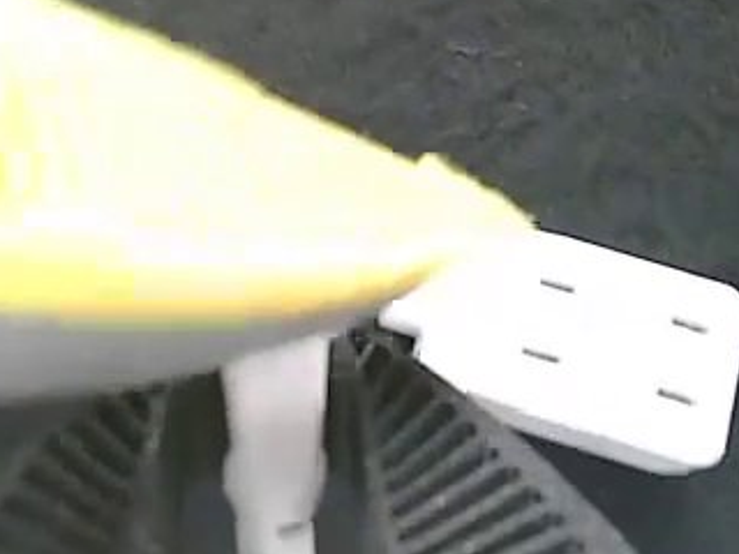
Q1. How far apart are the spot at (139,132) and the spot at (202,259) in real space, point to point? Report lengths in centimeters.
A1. 1.0cm.

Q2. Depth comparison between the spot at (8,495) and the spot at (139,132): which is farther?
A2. The spot at (8,495).

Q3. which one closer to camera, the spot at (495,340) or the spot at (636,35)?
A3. The spot at (495,340).

